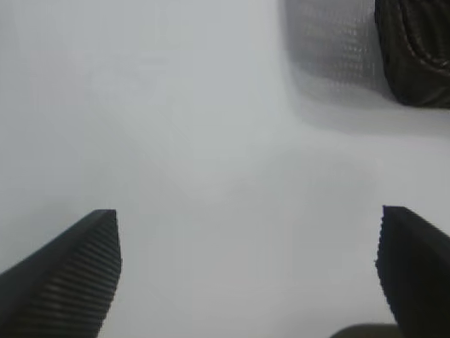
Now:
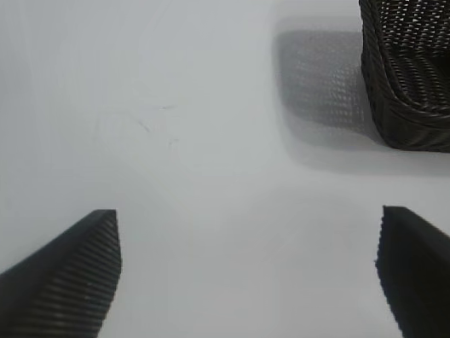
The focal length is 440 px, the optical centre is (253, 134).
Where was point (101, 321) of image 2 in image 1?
on the gripper
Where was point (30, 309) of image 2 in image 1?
on the gripper
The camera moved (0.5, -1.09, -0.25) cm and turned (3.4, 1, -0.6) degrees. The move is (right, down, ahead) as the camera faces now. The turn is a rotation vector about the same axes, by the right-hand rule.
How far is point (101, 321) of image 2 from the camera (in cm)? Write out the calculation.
Same point in image 1: it moves with the camera, so can't triangulate
Depth by eye ≈ 11.0 cm
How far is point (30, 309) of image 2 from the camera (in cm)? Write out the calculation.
Same point in image 1: it moves with the camera, so can't triangulate
Depth by eye ≈ 7.4 cm
